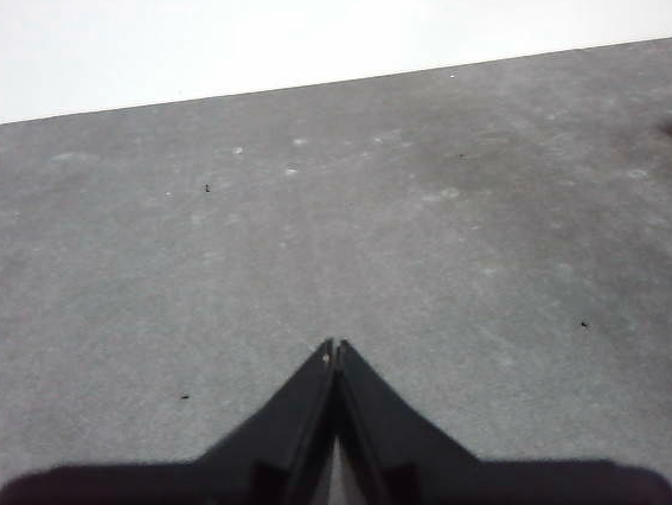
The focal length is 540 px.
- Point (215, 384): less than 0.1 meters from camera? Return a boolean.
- false
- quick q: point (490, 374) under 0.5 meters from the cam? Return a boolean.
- true
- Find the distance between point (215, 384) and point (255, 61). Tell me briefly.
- I'd say 0.506 meters.
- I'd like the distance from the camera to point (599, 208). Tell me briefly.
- It's 0.393 meters away.
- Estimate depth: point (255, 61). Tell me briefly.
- It's roughly 0.679 meters from the lens.
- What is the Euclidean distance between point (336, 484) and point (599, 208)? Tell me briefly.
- Straight line: 0.284 meters.
